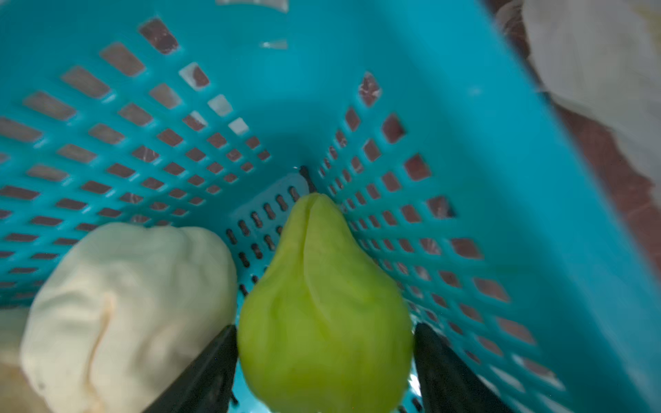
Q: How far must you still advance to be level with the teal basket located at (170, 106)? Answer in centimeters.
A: 2.4 cm
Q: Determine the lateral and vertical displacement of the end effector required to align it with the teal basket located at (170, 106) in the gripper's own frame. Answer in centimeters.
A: 5.5 cm to the left, 8.0 cm up
